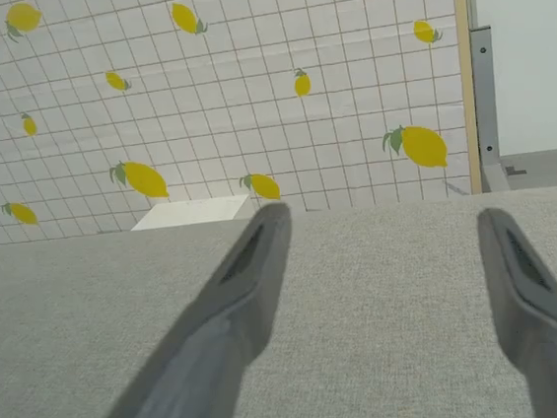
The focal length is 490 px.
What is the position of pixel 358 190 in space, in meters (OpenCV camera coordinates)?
(0.162, -0.035, 0.969)

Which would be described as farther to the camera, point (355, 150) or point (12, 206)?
point (12, 206)

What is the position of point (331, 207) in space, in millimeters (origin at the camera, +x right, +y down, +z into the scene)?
(112, -2, 1004)

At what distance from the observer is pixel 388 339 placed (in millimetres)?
271

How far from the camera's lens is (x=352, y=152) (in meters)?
0.931

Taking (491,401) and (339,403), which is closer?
(491,401)

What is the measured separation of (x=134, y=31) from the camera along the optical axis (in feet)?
3.047

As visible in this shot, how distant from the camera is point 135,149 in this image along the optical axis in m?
1.068

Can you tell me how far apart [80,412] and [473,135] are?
755 mm

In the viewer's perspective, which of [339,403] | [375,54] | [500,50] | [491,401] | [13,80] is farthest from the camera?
[13,80]

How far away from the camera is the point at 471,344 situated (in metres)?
0.250

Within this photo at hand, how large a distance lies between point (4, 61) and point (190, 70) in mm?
388

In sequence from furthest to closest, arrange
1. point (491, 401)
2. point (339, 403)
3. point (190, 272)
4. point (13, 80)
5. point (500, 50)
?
point (13, 80) > point (500, 50) > point (190, 272) > point (339, 403) > point (491, 401)

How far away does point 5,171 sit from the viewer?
1197 mm

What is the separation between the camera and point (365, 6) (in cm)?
78.8

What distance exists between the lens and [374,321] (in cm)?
28.6

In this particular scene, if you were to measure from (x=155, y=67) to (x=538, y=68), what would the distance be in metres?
0.764

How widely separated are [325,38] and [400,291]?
2.091 ft

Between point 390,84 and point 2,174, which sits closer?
point 390,84

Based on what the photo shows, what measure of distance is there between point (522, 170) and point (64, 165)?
1016mm

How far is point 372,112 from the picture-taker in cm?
87.9

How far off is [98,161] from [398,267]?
91.9cm

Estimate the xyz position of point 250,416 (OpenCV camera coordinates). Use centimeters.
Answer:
(-1.2, 10.3, 25.4)
